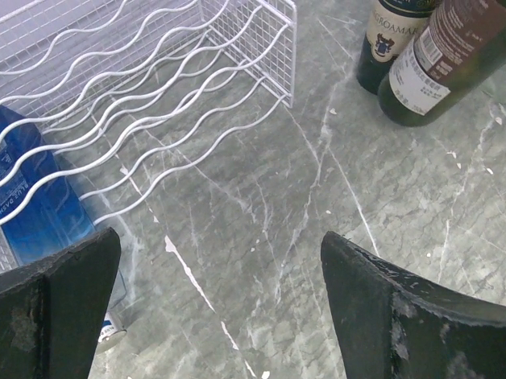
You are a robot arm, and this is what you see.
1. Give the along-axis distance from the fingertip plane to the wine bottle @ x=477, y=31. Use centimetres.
18.2 cm
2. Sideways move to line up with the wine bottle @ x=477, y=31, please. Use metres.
Right: 0.189 m
